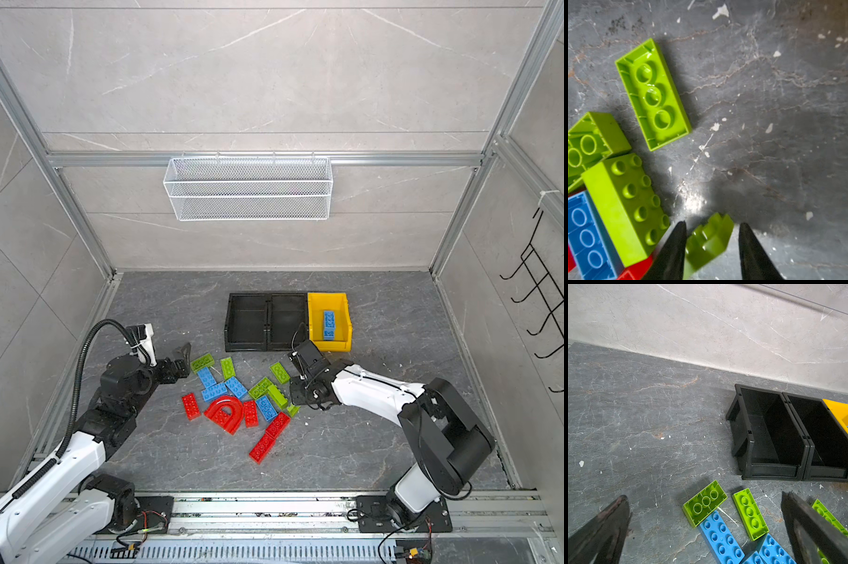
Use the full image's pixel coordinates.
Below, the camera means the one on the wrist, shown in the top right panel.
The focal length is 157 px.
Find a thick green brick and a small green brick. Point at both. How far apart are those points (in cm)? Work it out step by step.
Thick green brick: at (625, 208), depth ~ 9.8 cm
Small green brick: at (709, 242), depth ~ 9.4 cm
Difference in the image plane ~ 5.6 cm
Depth difference = 9.8 - 9.4 = 0.4 cm
Distance = sqrt(difference in the image plane**2 + depth difference**2) = sqrt(5.6**2 + 0.4**2) = 5.6 cm
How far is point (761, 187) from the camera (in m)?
0.11
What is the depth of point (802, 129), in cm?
10.3
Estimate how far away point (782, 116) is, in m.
0.10
